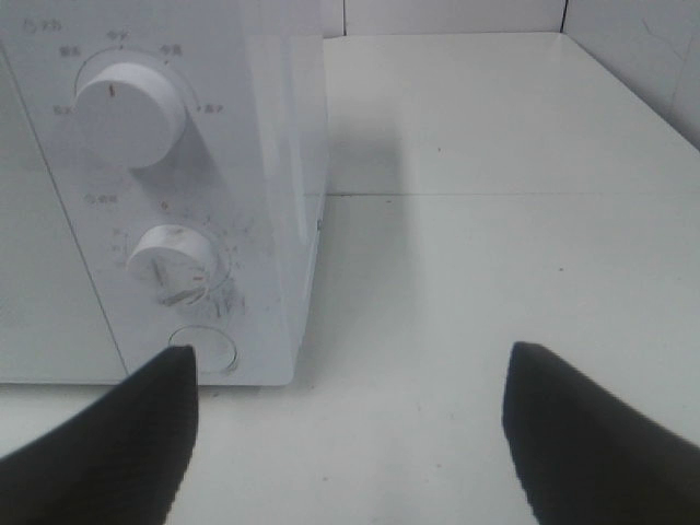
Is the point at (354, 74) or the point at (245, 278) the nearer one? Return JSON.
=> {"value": "point at (245, 278)"}
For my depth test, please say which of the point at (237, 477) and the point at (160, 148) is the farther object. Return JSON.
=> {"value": "point at (237, 477)"}
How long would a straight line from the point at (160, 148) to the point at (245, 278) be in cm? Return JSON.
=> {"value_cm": 8.1}
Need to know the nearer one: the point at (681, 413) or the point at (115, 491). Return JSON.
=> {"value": "point at (115, 491)"}
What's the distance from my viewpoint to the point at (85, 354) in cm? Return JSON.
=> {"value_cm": 30.3}
